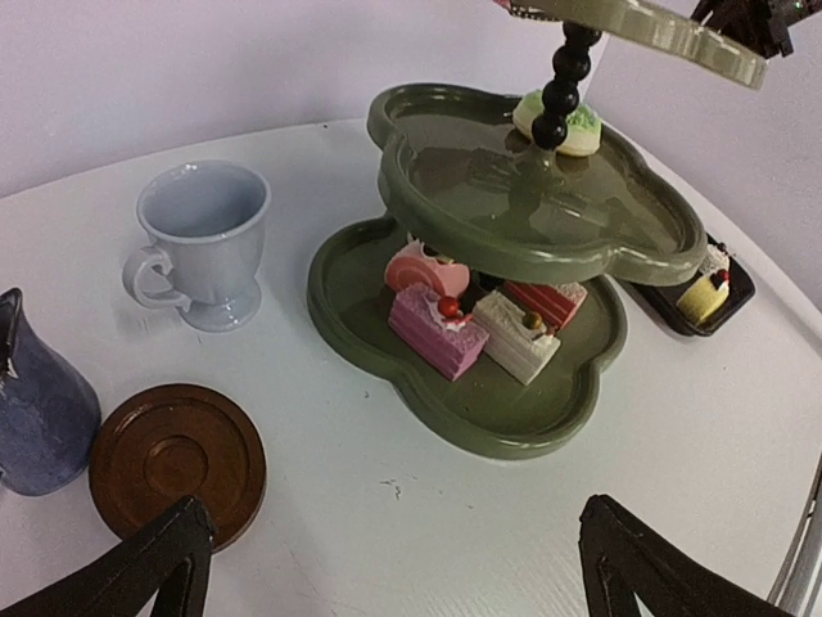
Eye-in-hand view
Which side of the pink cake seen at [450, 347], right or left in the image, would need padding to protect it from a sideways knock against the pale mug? left
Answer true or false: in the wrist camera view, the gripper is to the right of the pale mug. true
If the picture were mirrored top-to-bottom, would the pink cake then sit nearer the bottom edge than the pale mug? no
